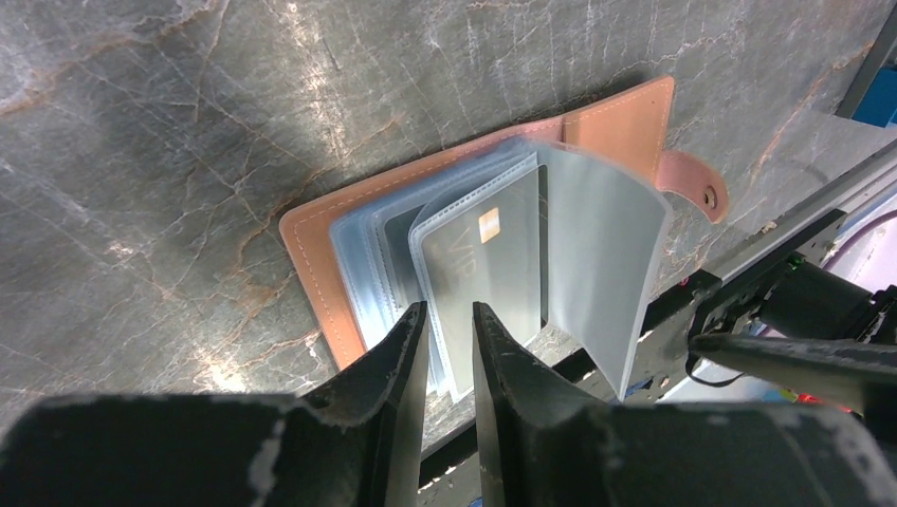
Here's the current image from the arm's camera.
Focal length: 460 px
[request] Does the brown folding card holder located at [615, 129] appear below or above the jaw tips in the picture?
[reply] Above.
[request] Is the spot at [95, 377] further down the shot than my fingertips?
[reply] Yes.
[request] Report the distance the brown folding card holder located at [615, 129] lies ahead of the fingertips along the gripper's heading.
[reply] 6.7cm.
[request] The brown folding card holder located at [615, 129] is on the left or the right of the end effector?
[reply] Right.
